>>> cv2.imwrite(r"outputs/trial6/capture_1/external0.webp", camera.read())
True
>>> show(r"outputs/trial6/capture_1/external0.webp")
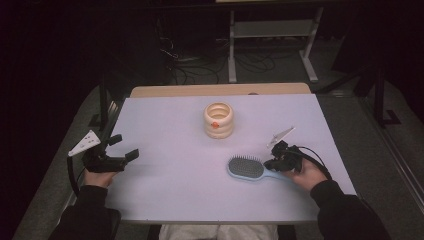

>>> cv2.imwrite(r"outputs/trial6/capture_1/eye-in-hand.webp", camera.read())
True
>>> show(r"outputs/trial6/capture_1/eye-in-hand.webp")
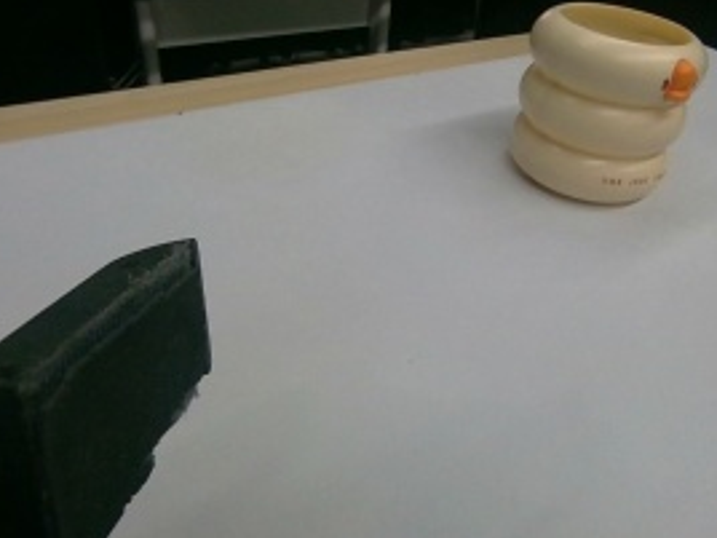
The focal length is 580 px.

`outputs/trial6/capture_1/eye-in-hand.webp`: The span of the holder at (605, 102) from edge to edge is 10 centimeters.
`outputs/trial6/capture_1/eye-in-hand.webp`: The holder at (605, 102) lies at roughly 32 centimeters from the camera.
